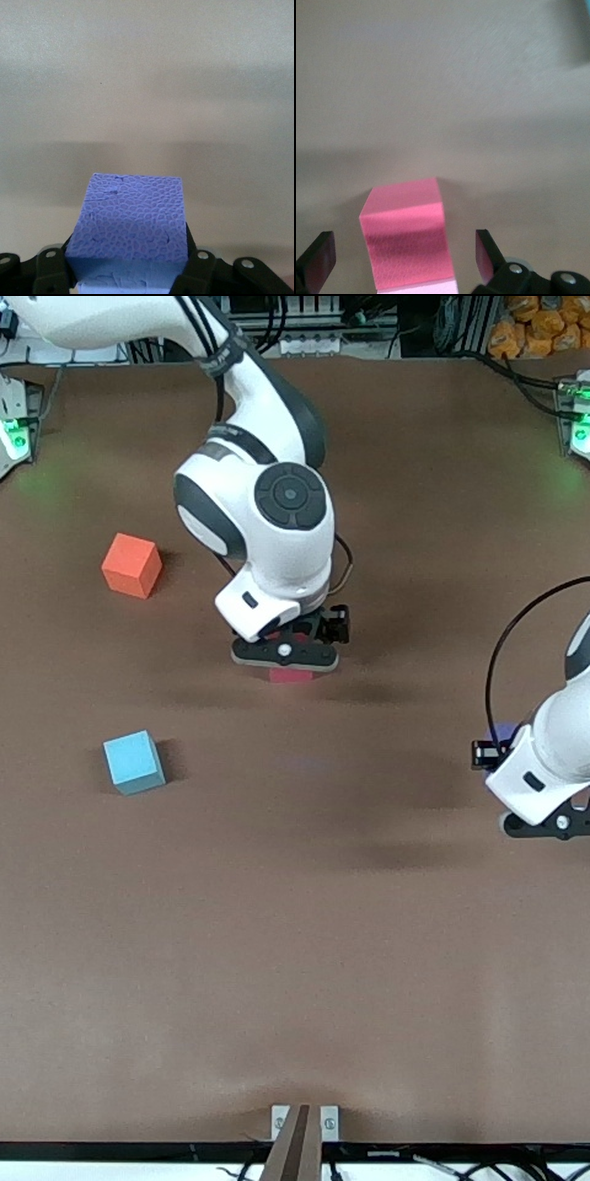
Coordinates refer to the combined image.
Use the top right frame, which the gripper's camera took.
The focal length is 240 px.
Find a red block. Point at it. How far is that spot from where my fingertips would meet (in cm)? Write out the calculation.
Where the fingertips would meet: pixel (406, 233), depth ~ 16.4 cm
Red block: pixel (405, 241), depth ~ 15.7 cm
Forward = object depth - fingertip depth = 15.7 - 16.4 = -0.7 cm
Right of the fingertips ~ 0.0 cm
Down from the fingertips ~ 0.3 cm
Distance = sqrt(forward**2 + right**2 + down**2) = sqrt((-0.7)**2 + 0.0**2 + 0.3**2) = 0.8 cm
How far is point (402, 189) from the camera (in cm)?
20.3
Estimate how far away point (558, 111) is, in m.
0.215
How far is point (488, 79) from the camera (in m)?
0.210
